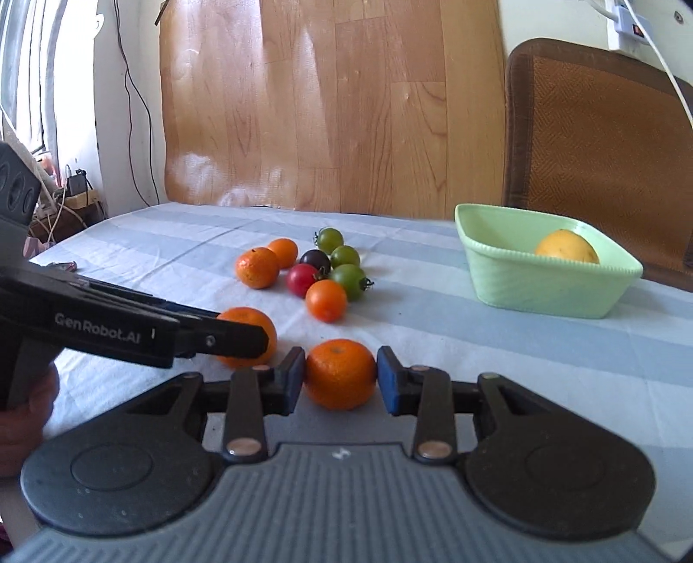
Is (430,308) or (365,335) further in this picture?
(430,308)

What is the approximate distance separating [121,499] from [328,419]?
12.5cm

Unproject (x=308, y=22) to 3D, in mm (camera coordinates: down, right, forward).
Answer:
(-447, -57, 428)

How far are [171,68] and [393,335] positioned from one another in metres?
0.800

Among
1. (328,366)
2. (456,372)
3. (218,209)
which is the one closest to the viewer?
(328,366)

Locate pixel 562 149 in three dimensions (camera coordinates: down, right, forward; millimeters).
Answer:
(-182, 309, 344)

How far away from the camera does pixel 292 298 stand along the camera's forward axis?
0.264 m

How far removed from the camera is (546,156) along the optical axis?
36.1cm

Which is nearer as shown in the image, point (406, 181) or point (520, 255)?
point (520, 255)

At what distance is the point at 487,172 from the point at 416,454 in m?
0.466

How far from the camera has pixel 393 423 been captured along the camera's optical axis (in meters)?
0.146

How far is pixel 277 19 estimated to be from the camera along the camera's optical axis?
44.1cm

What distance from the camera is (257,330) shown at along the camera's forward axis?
0.147m

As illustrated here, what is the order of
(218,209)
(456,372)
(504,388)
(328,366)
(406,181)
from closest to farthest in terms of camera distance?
(504,388) → (328,366) → (456,372) → (406,181) → (218,209)

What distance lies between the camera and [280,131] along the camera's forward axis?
54.7 cm

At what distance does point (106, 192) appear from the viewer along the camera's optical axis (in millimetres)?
670

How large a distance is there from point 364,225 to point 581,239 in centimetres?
31.6

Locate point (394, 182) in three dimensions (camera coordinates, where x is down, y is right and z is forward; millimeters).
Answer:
(-158, 87, 502)

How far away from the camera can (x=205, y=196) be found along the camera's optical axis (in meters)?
0.661

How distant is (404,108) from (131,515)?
20.59 inches

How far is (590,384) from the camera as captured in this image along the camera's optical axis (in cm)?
15.0

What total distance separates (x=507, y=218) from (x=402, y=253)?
0.447 ft

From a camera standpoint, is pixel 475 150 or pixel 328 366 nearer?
pixel 328 366
